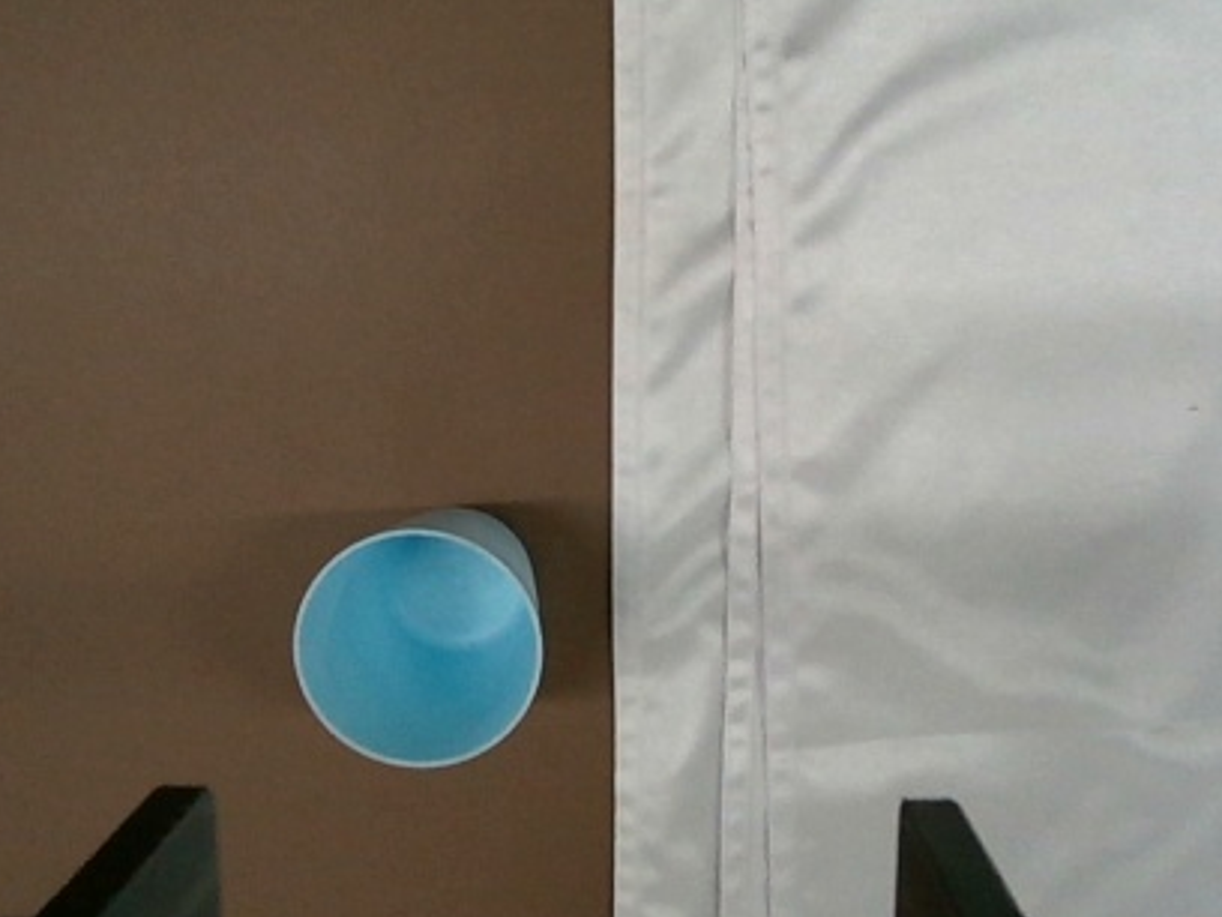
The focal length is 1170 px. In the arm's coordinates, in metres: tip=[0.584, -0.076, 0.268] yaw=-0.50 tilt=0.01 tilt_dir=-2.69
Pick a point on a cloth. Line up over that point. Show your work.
Cloth: pixel (1097, 70)
Spot straight below the gripper: (608, 511)
Error right in the image ≈ 0.179 m
Error up in the image ≈ 0.156 m
Image right, in the arm's axes = (cos(yaw), sin(yaw)) = (cos(-0.50), sin(-0.50)) = (0.878, -0.479)
Image up, in the arm's axes = (-sin(yaw), cos(yaw)) = (0.479, 0.878)
Move = error right × image right + error up × image up = 0.179 × (0.878, -0.479) + 0.156 × (0.479, 0.878) = (0.232, 0.051) m
New position = tip + move = (0.584, -0.076) + (0.232, 0.051) = (0.816, -0.025) m
Length of the move = √(0.232² + 0.051²) = 0.238 m
Lined up to begin with (within 0.02 m)? 0.238 ≥ 0.02, so no
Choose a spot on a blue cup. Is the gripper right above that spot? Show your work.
Blue cup: pixel (420, 624)
Spot straight below the gripper: (608, 511)
Error right in the image ≈ -0.072 m
Error up in the image ≈ -0.043 m
Image right, in the arm's axes = (cos(yaw), sin(yaw)) = (cos(-0.50), sin(-0.50)) = (0.878, -0.479)
Image up, in the arm's axes = (-sin(yaw), cos(yaw)) = (0.479, 0.878)
Move = error right × image right + error up × image up = -0.072 × (0.878, -0.479) + (-0.043) × (0.479, 0.878) = (-0.084, -0.003) m
New position = tip + move = (0.584, -0.076) + (-0.084, -0.003) = (0.500, -0.079) m
Length of the move = √((-0.084)² + (-0.003)²) = 0.084 m
Lined up (within 0.02 m)? 0.084 ≥ 0.02, so no
